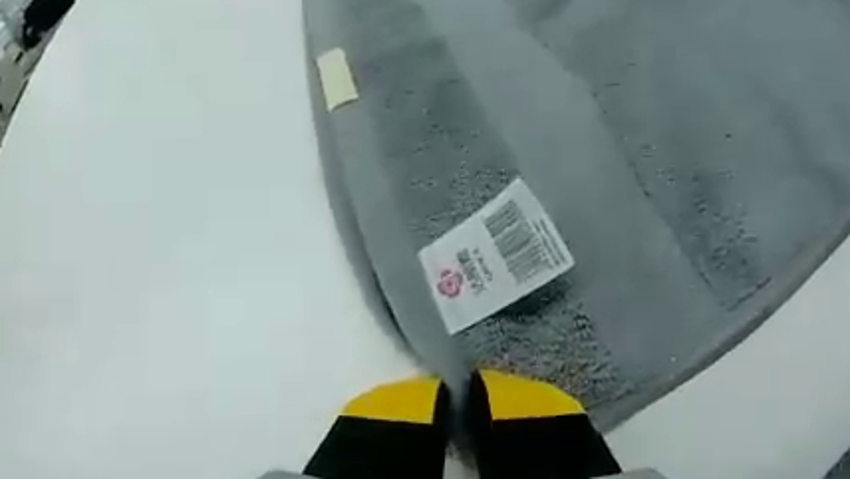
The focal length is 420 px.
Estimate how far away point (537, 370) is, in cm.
11.8
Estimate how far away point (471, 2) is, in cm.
21.6
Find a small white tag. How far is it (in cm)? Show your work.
Position in the image: (503, 251)
Edges: (429, 290), (549, 221)
Size in the image = sqrt((549 - 429)^2 + (290 - 221)^2) = 138 px
True size ≈ 4.7 cm
Distance from the camera = focal length * true size / size in the image = 420 * 4.7 / 138 = 14.3 cm
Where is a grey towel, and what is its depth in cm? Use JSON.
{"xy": [600, 38], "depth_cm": 18.8}
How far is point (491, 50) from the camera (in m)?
0.193
